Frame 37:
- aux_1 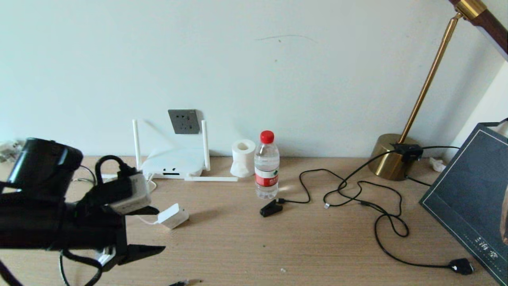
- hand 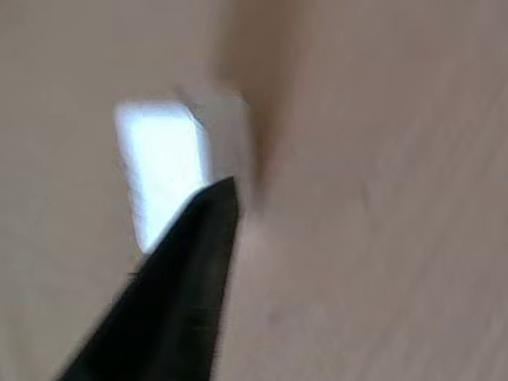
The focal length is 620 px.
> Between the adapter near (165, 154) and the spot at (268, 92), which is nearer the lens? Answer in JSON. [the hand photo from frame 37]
{"result": "adapter near (165, 154)"}
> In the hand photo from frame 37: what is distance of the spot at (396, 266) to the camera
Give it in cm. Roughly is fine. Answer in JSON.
{"result_cm": 24}
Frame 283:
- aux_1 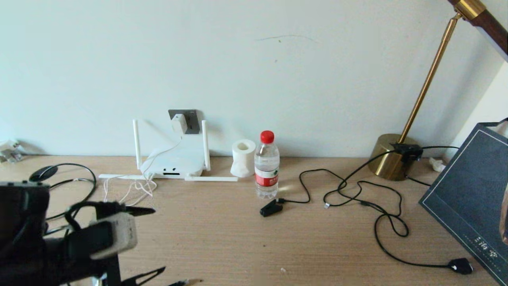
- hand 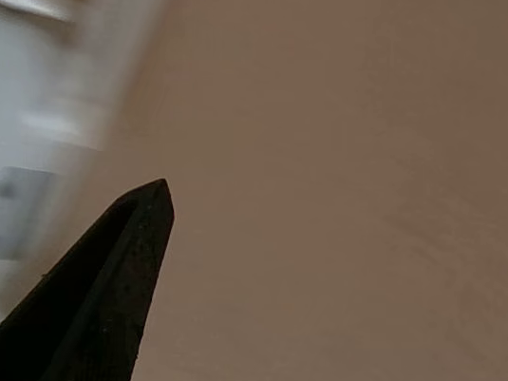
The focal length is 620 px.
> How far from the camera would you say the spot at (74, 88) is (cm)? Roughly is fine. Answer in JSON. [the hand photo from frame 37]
{"result_cm": 30}
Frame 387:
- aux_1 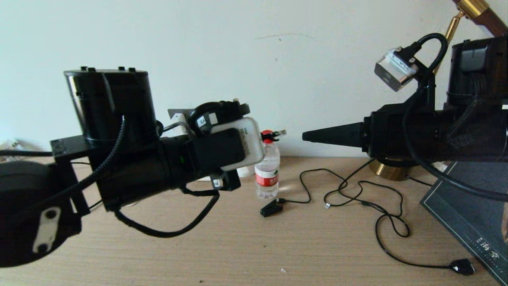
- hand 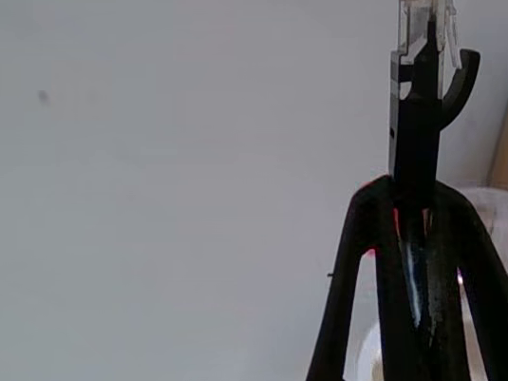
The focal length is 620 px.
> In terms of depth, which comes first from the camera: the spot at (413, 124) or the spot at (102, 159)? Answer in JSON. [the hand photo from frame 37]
{"result": "spot at (413, 124)"}
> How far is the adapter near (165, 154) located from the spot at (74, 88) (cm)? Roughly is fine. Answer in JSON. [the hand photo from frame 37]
{"result_cm": 10}
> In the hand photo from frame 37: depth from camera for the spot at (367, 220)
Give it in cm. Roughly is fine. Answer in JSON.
{"result_cm": 25}
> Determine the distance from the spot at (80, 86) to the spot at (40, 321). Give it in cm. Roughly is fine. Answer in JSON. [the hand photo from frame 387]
{"result_cm": 14}
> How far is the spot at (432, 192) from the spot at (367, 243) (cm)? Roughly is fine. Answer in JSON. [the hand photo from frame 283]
{"result_cm": 4}
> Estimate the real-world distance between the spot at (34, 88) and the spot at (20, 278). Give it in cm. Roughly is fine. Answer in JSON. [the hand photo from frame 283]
{"result_cm": 11}
